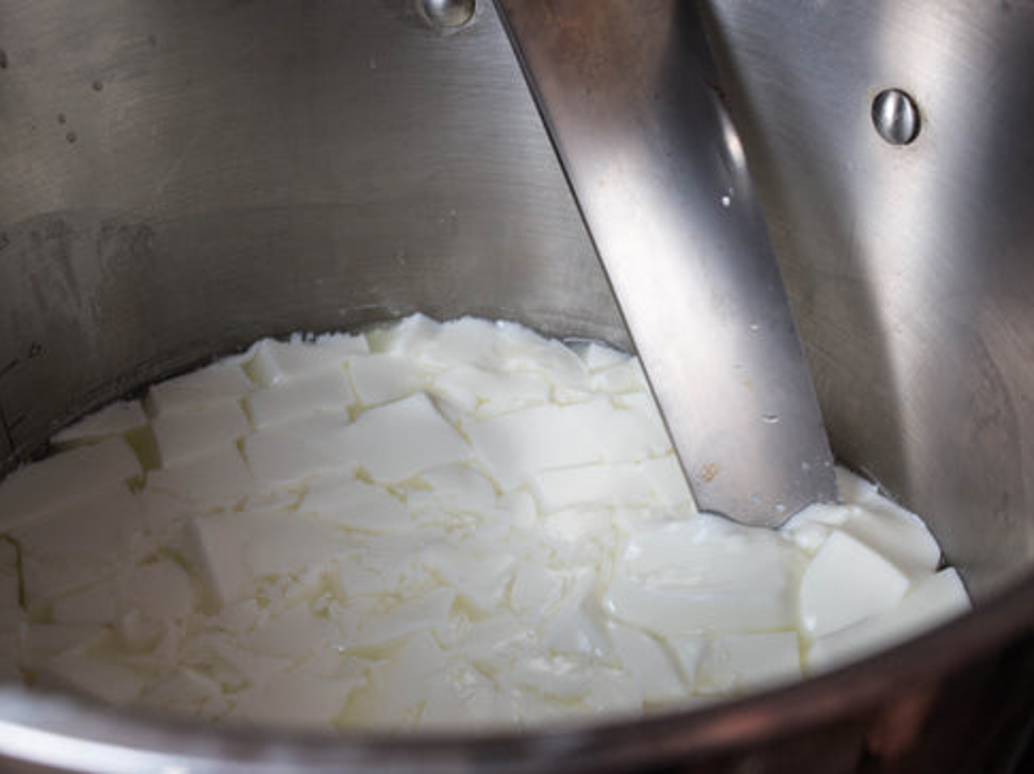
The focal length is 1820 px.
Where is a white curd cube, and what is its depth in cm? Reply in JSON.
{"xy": [847, 585], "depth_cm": 47.6}
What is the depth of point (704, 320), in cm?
49.7
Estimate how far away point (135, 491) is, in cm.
51.1
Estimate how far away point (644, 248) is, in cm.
49.6
